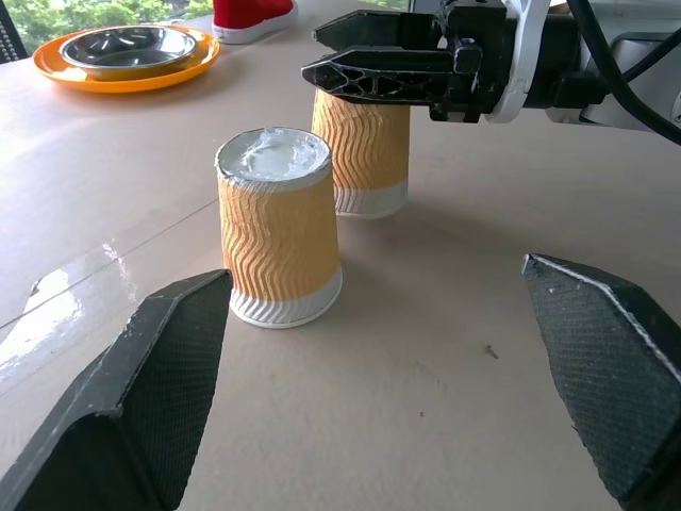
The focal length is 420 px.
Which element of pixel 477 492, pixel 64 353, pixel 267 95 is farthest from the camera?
pixel 267 95

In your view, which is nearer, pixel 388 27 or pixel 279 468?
pixel 279 468

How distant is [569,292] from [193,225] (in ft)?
0.834

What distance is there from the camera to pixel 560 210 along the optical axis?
319mm

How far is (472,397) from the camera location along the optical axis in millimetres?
201

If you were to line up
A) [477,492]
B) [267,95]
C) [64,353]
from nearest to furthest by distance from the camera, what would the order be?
[477,492]
[64,353]
[267,95]

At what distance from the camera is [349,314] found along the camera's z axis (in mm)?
235

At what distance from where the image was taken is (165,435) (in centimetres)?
6.6

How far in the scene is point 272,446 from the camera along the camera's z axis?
180 millimetres

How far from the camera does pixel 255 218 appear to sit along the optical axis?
0.191 metres

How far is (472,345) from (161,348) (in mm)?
188

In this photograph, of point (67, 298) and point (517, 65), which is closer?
point (517, 65)

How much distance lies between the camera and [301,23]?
2.132 ft

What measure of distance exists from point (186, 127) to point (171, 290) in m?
0.356

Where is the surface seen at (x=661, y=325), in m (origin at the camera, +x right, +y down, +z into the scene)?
(0.049, 0.010, 0.065)

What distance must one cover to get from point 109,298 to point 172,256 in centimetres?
4.5

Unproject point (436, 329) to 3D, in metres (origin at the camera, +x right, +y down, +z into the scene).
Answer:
(0.052, 0.039, 0.231)

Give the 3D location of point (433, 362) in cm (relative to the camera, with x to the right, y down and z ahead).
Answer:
(4.7, 5.3, 21.5)

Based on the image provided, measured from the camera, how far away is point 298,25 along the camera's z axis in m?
0.645

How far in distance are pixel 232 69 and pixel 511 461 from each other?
49.3 cm

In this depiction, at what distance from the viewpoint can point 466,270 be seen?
0.869ft

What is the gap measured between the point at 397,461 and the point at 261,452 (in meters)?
0.057

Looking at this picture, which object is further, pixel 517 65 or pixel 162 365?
pixel 517 65
